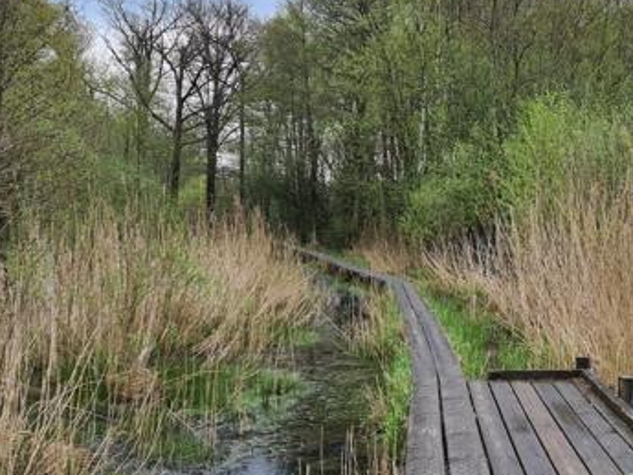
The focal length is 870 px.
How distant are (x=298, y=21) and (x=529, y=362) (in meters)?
19.8

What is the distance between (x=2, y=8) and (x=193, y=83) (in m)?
21.6

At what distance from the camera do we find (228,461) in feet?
15.7

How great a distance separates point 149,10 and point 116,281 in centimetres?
2358

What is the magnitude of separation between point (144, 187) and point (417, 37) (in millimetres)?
9587

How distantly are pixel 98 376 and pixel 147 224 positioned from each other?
2.14 metres

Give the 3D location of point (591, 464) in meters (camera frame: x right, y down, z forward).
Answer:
(1.06, 0.88, 3.25)

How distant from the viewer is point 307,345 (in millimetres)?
8424

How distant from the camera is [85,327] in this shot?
19.8ft

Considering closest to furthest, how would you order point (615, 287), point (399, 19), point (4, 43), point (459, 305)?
point (615, 287) → point (4, 43) → point (459, 305) → point (399, 19)

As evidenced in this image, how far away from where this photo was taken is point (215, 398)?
6.07 metres

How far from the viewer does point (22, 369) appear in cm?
453

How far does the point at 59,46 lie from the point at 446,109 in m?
9.80

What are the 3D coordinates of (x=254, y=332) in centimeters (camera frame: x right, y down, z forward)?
(-52, 84, 799)

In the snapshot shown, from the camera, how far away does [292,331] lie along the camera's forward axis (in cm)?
897

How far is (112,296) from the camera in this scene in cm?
662

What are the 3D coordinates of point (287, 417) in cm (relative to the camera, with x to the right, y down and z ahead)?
(-16, 113, 565)

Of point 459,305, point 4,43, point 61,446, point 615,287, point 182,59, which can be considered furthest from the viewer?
point 182,59

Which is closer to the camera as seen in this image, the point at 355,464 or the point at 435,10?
the point at 355,464

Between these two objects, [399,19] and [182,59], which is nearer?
[399,19]

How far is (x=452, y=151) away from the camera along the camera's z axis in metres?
15.5

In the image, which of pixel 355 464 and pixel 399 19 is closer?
pixel 355 464

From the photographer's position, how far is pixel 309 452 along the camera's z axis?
192 inches
